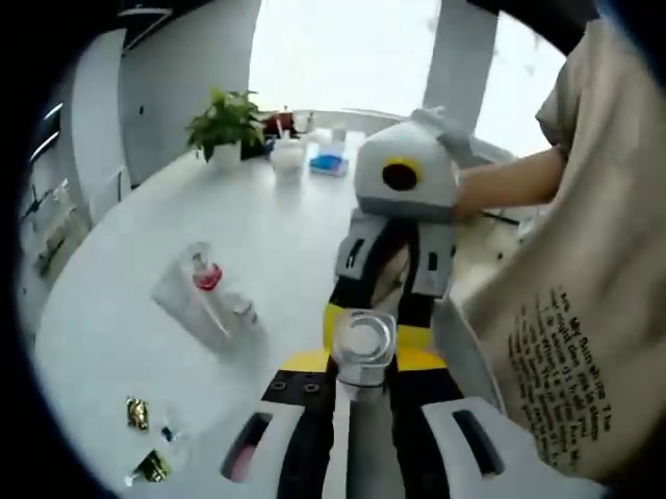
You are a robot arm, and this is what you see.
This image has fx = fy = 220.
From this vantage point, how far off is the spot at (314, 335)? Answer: 340 millimeters
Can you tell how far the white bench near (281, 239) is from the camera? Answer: 503 millimeters
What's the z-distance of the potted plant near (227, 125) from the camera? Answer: 650 millimeters
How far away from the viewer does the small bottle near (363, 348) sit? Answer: 91 millimeters
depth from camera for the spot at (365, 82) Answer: 1603 millimeters
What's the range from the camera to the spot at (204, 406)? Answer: 210 millimeters
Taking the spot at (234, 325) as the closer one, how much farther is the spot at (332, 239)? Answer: 222 millimeters
